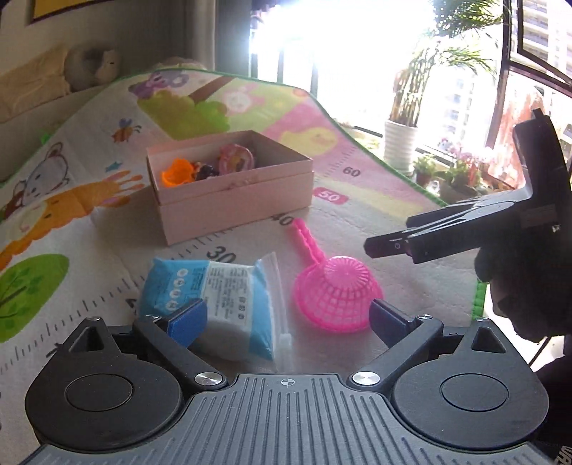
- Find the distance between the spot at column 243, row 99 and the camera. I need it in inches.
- About 23.9 inches
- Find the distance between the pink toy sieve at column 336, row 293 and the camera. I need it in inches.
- About 8.3 inches
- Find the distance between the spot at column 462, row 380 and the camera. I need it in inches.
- About 2.1 inches
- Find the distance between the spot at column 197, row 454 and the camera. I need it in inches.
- About 1.4 inches
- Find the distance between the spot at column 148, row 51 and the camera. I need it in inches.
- About 40.2 inches
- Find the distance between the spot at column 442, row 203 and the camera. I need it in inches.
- About 14.4 inches
